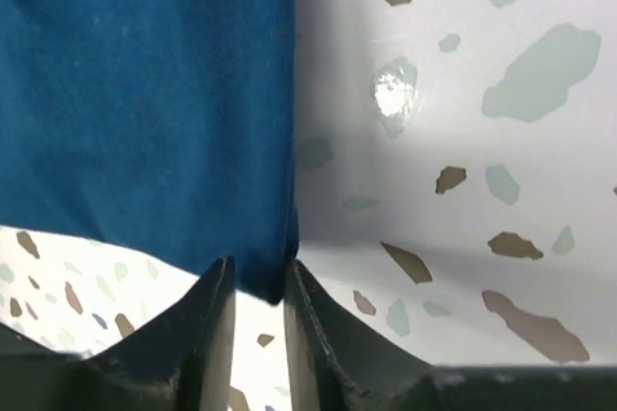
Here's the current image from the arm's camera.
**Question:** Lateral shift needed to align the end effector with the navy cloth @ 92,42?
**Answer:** 59 mm to the left.

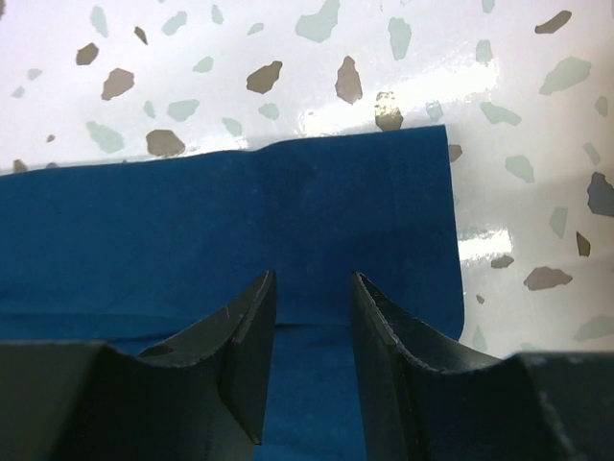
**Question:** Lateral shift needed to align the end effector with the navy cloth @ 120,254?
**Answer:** 105 mm to the left.

